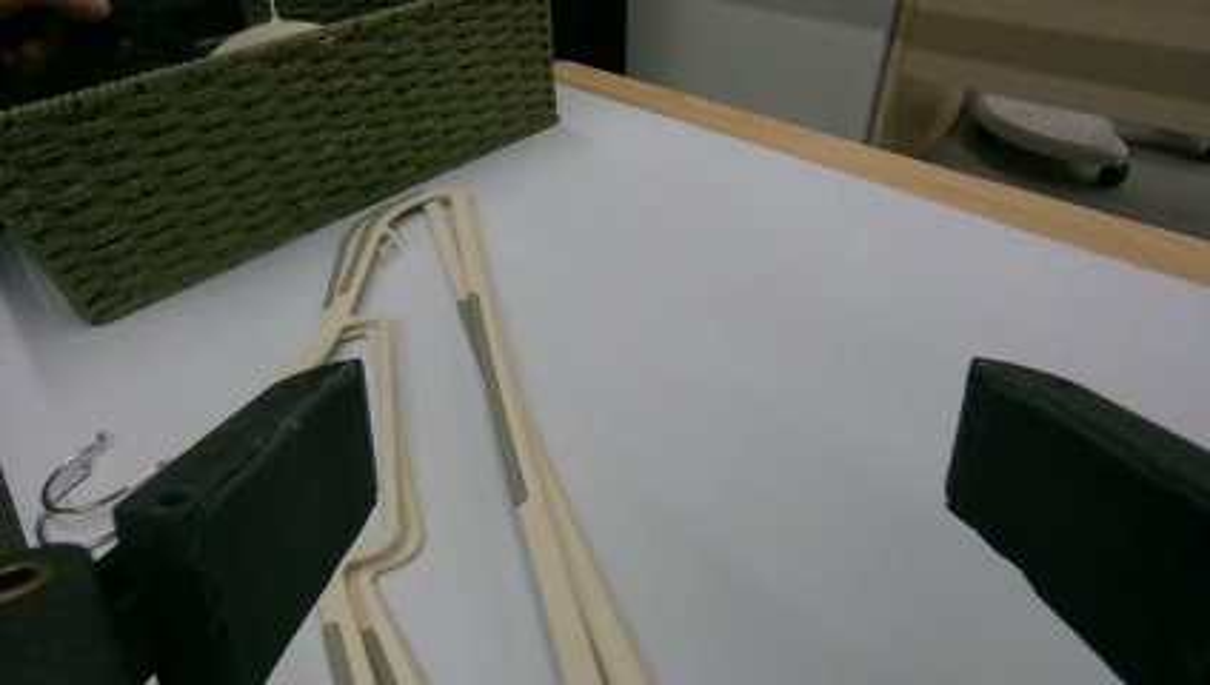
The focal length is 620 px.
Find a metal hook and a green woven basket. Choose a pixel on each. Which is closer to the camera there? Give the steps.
Metal hook: pixel (72, 469), depth ≈ 28.4 cm
Green woven basket: pixel (175, 166), depth ≈ 35.4 cm
Compare the depths: 28.4 < 35.4
Closer: metal hook
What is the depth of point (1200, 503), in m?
0.062
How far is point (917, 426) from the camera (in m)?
0.277
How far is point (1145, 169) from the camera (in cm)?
156.5
